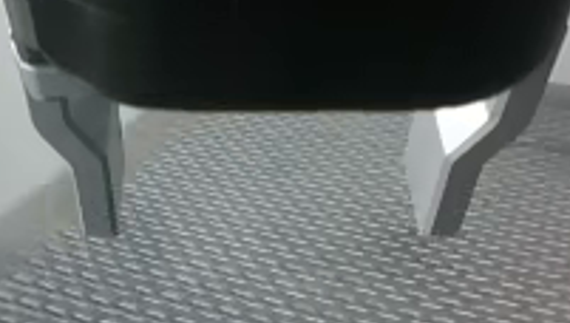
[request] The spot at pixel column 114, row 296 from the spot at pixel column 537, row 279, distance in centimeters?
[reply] distance from the spot at pixel column 114, row 296 to the spot at pixel column 537, row 279 is roughly 26.6cm
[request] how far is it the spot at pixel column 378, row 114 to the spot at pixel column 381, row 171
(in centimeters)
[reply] The spot at pixel column 378, row 114 and the spot at pixel column 381, row 171 are 10.9cm apart.
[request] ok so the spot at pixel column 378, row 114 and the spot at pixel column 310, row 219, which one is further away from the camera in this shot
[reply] Seen from the camera, of the spot at pixel column 378, row 114 and the spot at pixel column 310, row 219 the further one is the spot at pixel column 378, row 114.
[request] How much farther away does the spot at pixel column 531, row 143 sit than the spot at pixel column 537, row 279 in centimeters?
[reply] Taking the spot at pixel column 537, row 279 as the reference, the spot at pixel column 531, row 143 is farther away by 17.7cm.
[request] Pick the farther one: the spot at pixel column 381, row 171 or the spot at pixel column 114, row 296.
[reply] Depth comparison of the spot at pixel column 381, row 171 and the spot at pixel column 114, row 296: the farther is the spot at pixel column 381, row 171.
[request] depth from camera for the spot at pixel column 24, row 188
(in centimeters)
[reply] The spot at pixel column 24, row 188 sits 178.2cm from the camera.
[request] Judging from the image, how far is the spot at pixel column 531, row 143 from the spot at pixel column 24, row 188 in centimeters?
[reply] Taking depth into account, the spot at pixel column 531, row 143 and the spot at pixel column 24, row 188 are 129.0cm apart.
